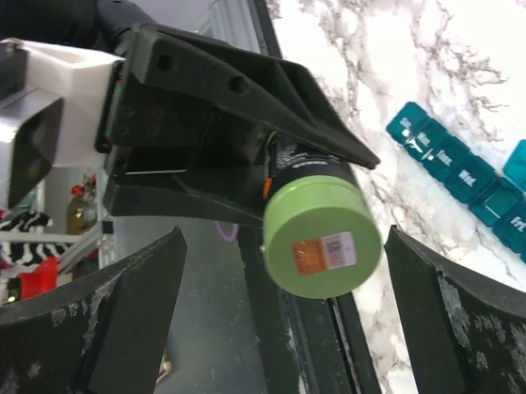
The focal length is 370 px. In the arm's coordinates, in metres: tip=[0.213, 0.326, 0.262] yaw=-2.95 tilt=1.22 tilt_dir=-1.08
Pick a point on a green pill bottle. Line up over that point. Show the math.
Green pill bottle: pixel (322, 242)
Where the gripper would land: (285, 238)
Offset right in the picture ≈ 0.012 m
Offset up in the picture ≈ -0.002 m
Picture right, in the arm's axes = (cos(yaw), sin(yaw)) = (cos(-2.95), sin(-2.95)) = (-0.982, -0.190)
Picture up, in the arm's axes = (-sin(yaw), cos(yaw)) = (0.190, -0.982)
Move = offset right × picture right + offset up × picture up = 0.012 × (-0.982, -0.190) + (-0.002) × (0.190, -0.982) = (-0.012, 0.000) m
Goal = tip + move = (0.213, 0.326) + (-0.012, 0.000) = (0.201, 0.326) m
Length of the move = √((-0.012)² + 0.000²) = 0.012 m
Lined up before the move (within 0.02 m)? 0.012 < 0.02, so yes
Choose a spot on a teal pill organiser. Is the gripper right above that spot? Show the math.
Teal pill organiser: pixel (447, 157)
Where the gripper would land: (285, 238)
Offset right in the picture ≈ 0.001 m
Offset up in the picture ≈ 0.091 m
Picture right, in the arm's axes = (cos(yaw), sin(yaw)) = (cos(-2.95), sin(-2.95)) = (-0.982, -0.190)
Picture up, in the arm's axes = (-sin(yaw), cos(yaw)) = (0.190, -0.982)
Move = offset right × picture right + offset up × picture up = 0.001 × (-0.982, -0.190) + 0.091 × (0.190, -0.982) = (0.016, -0.090) m
Goal = tip + move = (0.213, 0.326) + (0.016, -0.090) = (0.229, 0.236) m
Length of the move = √(0.016² + (-0.090)²) = 0.091 m
Lined up (within 0.02 m)? 0.091 ≥ 0.02, so no
